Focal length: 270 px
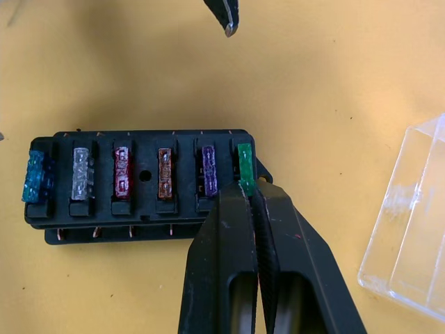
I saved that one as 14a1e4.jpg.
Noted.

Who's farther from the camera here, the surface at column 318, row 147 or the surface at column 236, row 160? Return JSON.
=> {"estimate": "surface at column 318, row 147"}
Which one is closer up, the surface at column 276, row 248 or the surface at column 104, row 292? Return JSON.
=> {"estimate": "surface at column 276, row 248"}
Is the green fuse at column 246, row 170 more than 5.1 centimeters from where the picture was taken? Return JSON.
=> {"estimate": true}
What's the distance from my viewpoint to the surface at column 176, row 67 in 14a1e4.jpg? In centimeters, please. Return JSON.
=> {"estimate_cm": 14.7}
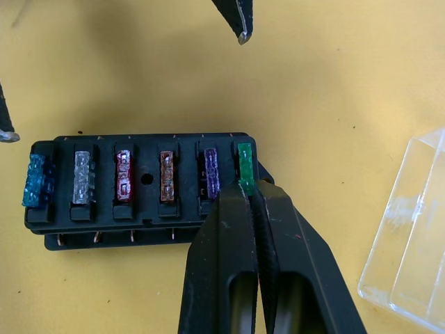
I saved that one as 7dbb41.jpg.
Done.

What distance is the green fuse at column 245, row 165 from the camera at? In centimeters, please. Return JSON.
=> {"estimate_cm": 10.8}
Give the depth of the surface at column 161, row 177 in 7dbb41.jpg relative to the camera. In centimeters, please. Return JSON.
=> {"estimate_cm": 10.7}
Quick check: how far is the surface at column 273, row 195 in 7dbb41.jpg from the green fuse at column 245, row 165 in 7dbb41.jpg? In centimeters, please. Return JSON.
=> {"estimate_cm": 2.6}
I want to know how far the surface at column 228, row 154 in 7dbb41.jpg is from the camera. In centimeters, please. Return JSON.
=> {"estimate_cm": 11.3}
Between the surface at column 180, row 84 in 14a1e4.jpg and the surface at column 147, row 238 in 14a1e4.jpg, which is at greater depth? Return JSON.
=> {"estimate": "surface at column 180, row 84 in 14a1e4.jpg"}
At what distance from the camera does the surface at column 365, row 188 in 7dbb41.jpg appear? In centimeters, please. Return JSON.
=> {"estimate_cm": 13.8}
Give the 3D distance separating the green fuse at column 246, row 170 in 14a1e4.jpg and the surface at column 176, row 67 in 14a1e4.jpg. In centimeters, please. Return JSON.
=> {"estimate_cm": 7.5}
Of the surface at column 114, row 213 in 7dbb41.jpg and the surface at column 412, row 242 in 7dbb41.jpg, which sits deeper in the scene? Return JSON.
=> {"estimate": "surface at column 412, row 242 in 7dbb41.jpg"}
